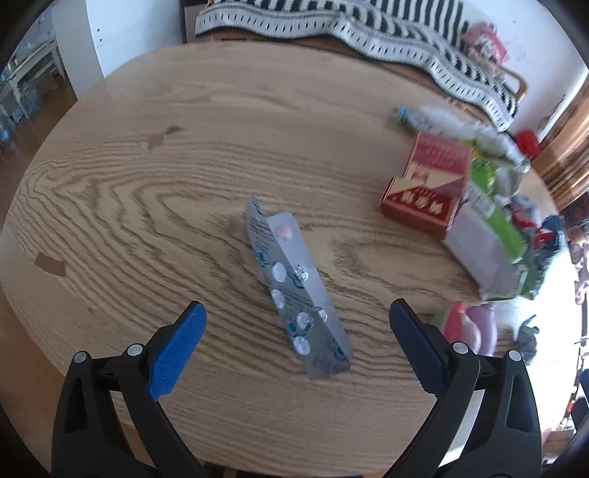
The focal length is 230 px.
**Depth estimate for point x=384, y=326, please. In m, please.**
0.139 metres

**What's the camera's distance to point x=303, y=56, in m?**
0.278 metres

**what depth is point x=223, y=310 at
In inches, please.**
5.1 inches

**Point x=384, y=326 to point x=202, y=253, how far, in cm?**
13.3 centimetres

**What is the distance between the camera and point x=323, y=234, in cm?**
15.9 centimetres

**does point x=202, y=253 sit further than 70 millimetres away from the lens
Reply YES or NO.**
YES

